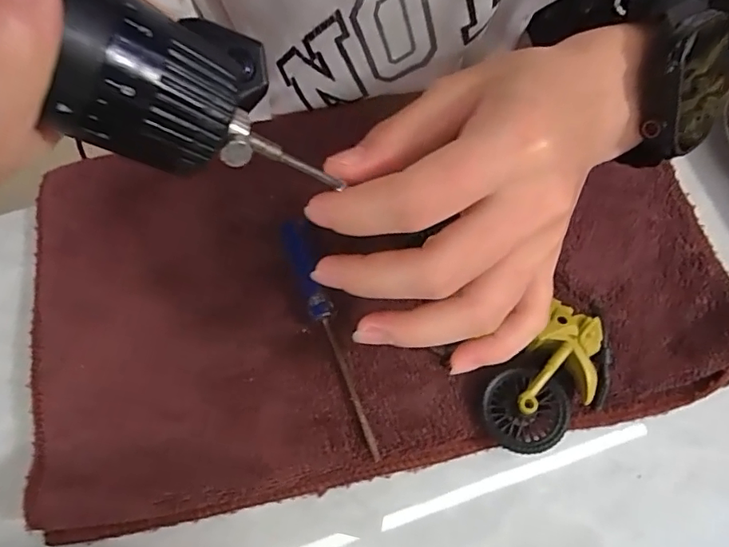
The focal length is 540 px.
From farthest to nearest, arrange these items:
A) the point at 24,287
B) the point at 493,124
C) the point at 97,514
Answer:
the point at 24,287 > the point at 97,514 > the point at 493,124

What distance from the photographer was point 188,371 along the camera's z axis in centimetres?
25.0

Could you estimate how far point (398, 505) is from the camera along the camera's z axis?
23.6cm

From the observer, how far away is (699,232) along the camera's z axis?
279 mm

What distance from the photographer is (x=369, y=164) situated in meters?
0.175

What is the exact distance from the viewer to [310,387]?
0.245 m

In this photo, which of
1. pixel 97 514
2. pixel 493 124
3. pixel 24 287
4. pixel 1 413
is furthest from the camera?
pixel 24 287

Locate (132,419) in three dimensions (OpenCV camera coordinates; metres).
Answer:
(-0.104, 0.066, 0.236)

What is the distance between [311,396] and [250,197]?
0.379 feet

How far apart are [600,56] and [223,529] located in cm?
24.3

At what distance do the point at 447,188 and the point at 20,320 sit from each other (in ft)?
0.768

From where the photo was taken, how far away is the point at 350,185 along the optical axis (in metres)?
0.174

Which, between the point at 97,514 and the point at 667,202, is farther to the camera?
the point at 667,202

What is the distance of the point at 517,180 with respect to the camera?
0.536ft

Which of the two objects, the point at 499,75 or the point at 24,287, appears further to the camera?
the point at 24,287

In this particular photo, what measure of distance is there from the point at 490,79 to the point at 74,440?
0.223 m

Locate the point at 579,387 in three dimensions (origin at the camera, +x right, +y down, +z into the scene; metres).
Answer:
(0.096, 0.052, 0.238)

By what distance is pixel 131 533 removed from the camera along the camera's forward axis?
223 mm

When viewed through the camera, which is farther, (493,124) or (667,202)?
(667,202)

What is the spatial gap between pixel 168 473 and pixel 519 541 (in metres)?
0.157

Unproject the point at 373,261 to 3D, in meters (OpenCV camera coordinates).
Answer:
(0.003, -0.004, 0.178)

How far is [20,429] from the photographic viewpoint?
0.247m

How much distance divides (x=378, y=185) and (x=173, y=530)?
176 millimetres
